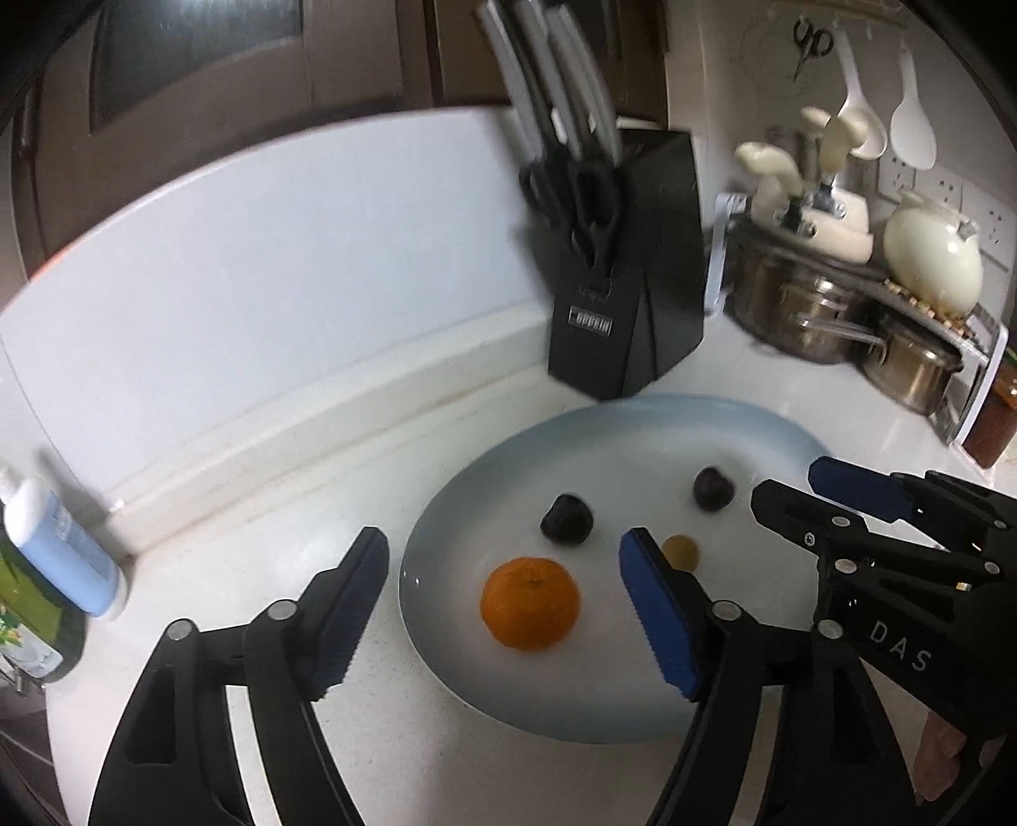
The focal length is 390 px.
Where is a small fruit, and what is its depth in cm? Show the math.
Position in the image: (566, 523)
Endpoints: (555, 542), (583, 502)
Span in pixels = sqrt((583 - 555)^2 + (542 - 502)^2) = 49 px
Actual span ≈ 2.8 cm
Depth = focal length * actual span / span in pixels = 390 * 2.8 / 49 = 22.3 cm
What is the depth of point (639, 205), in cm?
21.1
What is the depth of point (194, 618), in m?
0.184
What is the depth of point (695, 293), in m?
0.322
